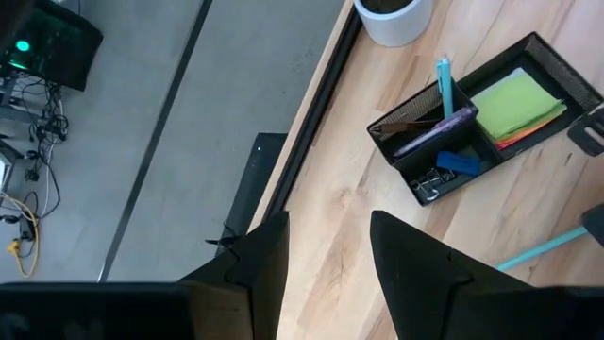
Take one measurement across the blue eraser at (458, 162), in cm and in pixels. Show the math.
Actual size ≈ 5.2 cm
Opposite edges: (437, 158), (480, 168)
Apparent size = sqrt((480 - 437)^2 + (168 - 158)^2) = 44 px
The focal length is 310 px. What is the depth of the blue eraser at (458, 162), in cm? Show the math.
Distance = focal length * actual size / apparent size = 310 * 5.2 / 44 = 36.6 cm
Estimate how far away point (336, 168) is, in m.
0.467
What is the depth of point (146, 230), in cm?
185.7
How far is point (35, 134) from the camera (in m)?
2.352
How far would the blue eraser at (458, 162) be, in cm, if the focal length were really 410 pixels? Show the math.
Distance = focal length * actual size / apparent size = 410 * 5.2 / 44 = 48.5 cm
